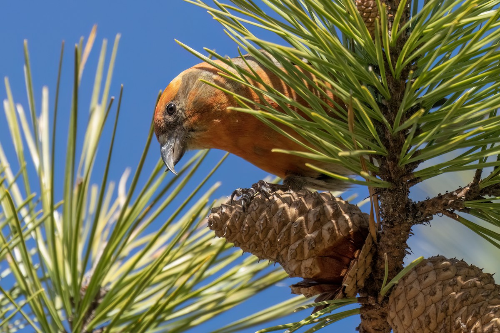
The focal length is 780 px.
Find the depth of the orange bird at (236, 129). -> Approximately 38.0 cm.
